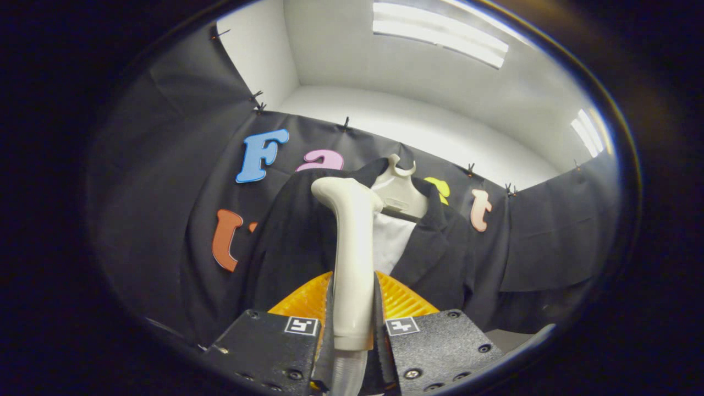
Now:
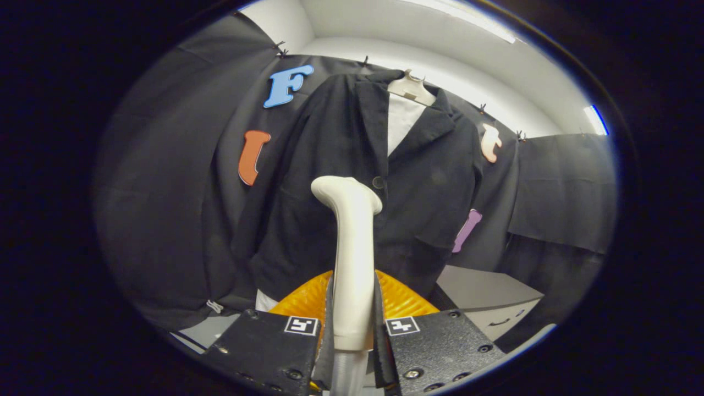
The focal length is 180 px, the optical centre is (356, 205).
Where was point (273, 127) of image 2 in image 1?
[246, 208]
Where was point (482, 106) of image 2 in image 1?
[470, 167]
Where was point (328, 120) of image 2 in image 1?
[287, 263]
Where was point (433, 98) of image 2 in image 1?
[424, 201]
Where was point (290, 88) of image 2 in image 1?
[263, 160]
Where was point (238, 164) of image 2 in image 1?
[212, 245]
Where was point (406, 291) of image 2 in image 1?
on the gripper
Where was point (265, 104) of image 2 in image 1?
[237, 178]
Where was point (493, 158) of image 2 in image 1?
[482, 227]
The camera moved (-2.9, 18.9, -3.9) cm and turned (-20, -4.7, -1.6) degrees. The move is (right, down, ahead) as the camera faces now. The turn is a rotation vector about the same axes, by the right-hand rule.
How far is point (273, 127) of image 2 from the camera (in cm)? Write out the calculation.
Same point in image 1: (246, 208)
Lens distortion: too large to triangulate
Depth ≈ 72.9 cm
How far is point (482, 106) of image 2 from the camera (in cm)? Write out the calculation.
Same point in image 1: (470, 167)
Lens distortion: too large to triangulate
Depth ≈ 78.4 cm
